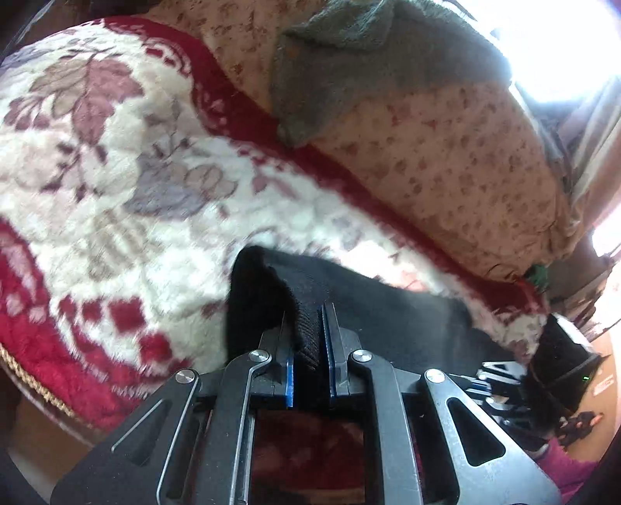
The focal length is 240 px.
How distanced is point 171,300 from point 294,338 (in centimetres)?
11.4

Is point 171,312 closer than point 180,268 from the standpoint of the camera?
Yes

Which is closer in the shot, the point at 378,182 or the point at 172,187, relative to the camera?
the point at 172,187

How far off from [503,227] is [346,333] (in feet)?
2.586

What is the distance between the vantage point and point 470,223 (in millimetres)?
535

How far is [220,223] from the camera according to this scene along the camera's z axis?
216mm

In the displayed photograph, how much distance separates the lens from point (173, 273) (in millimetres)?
167

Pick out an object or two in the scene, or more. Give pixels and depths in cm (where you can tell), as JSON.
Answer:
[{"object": "blanket", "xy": [116, 175], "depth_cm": 17.8}, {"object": "grey garment", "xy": [369, 65], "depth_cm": 34.1}, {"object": "floral cushion", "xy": [446, 163], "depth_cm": 47.7}, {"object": "pants", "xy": [380, 310]}]

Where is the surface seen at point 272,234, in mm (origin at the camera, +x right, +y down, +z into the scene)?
(-36, -21, 243)

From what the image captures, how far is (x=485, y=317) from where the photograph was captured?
0.480 m

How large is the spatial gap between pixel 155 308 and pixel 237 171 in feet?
0.669

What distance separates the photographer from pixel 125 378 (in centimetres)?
10.9

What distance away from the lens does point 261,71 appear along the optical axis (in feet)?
1.150

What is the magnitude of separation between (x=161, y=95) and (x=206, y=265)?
23.3 centimetres

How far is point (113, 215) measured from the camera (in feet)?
0.543

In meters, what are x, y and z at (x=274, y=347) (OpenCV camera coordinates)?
(-0.013, 0.037, 0.089)

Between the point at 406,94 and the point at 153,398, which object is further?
the point at 406,94

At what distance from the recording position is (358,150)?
44.1 centimetres
